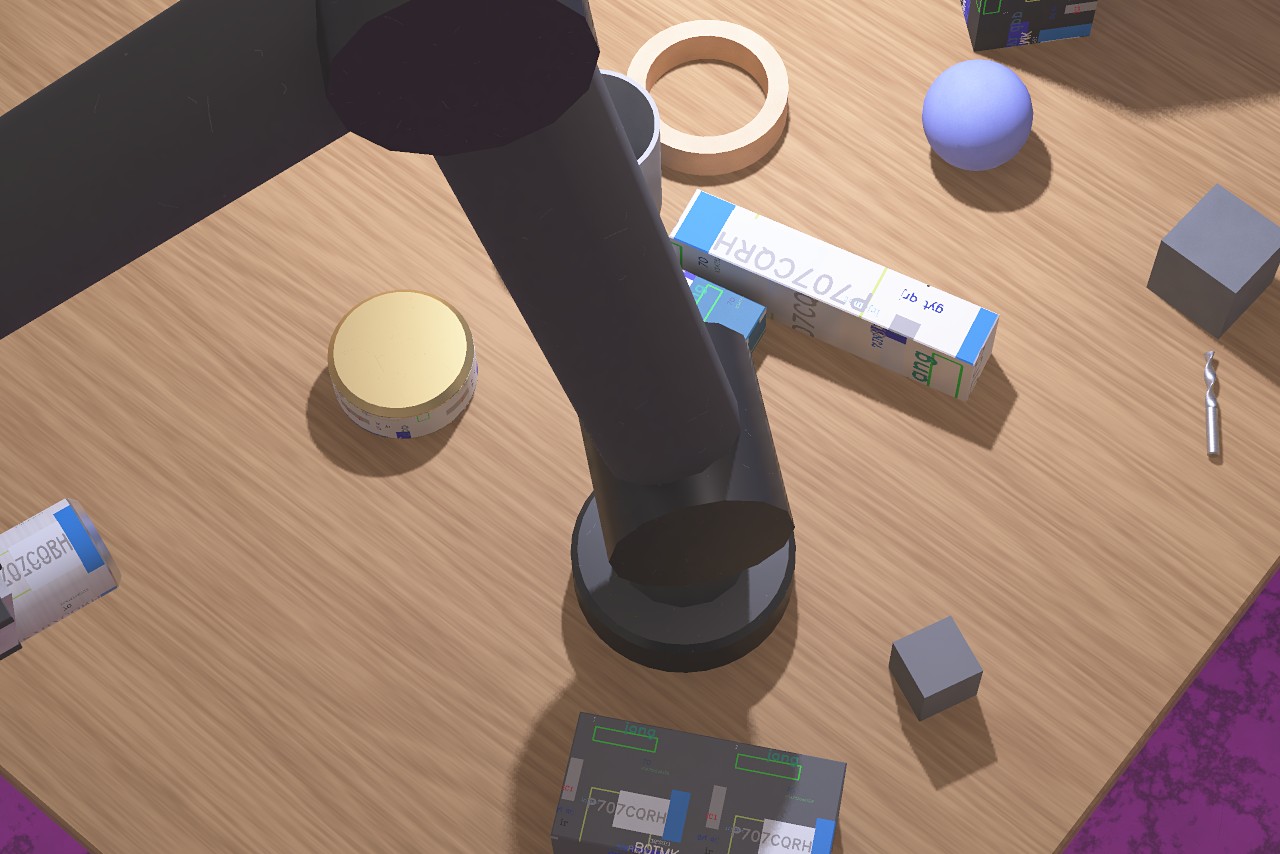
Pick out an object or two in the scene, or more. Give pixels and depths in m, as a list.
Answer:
- ball (977, 115): 1.424 m
- box (837, 295): 1.386 m

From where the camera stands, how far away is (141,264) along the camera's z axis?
4.792 ft

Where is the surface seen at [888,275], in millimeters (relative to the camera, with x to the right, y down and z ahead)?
(144, -88, 1392)

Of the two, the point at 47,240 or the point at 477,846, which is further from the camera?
the point at 477,846

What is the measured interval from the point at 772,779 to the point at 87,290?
1.754ft

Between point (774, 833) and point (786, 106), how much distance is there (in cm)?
49.1

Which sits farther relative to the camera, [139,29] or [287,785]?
[287,785]

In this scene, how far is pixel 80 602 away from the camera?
122.2 cm

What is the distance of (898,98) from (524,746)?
0.48m

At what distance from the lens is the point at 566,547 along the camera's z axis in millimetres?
1366

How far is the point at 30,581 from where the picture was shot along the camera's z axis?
120.3 cm

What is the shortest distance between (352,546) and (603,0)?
0.41 metres

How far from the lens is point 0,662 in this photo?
1.34 metres

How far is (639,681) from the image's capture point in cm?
132.8

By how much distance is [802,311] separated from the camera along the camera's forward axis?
1406 millimetres

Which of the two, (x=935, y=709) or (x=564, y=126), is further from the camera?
(x=935, y=709)

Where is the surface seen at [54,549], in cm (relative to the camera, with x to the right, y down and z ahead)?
(-29.4, 6.1, 120.8)

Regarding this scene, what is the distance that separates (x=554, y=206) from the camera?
3.078ft
